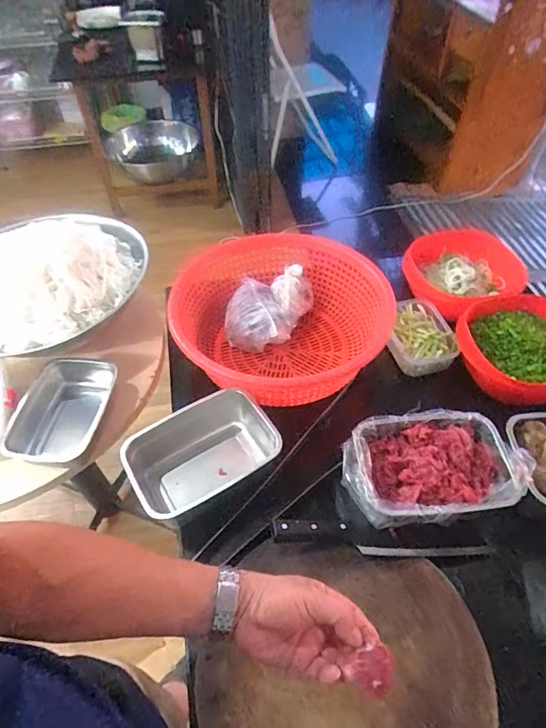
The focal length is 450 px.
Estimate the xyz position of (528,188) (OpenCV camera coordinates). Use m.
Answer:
(1.317, -0.901, 2.333)

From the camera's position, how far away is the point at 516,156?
81.76 inches

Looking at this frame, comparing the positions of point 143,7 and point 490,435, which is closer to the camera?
point 490,435

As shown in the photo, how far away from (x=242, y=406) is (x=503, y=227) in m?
1.775

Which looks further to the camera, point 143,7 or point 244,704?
point 143,7

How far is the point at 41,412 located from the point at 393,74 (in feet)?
7.858

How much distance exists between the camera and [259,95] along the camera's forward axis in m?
1.786

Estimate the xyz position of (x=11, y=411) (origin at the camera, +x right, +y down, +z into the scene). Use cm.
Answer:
(-39.5, 7.2, 68.5)

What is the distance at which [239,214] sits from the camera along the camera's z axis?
2.199 meters

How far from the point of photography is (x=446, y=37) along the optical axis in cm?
195.0

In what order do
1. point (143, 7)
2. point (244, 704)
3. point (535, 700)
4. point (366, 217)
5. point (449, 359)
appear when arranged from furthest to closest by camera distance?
point (366, 217), point (143, 7), point (449, 359), point (535, 700), point (244, 704)

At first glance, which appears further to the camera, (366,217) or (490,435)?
(366,217)

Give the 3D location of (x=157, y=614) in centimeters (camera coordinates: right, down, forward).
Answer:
(-10.0, 21.8, 39.4)

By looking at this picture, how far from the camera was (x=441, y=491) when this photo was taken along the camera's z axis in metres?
0.619

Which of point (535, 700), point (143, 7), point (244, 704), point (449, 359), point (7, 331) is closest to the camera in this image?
point (244, 704)

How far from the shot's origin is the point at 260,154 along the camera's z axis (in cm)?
201.9

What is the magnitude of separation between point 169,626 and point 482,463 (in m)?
0.475

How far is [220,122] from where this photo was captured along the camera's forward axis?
1944 millimetres

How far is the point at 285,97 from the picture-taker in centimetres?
206.6

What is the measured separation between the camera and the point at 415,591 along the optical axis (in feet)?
1.834

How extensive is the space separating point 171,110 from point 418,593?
2.173 meters

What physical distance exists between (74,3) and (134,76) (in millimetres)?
281

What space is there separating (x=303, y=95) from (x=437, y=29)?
617mm
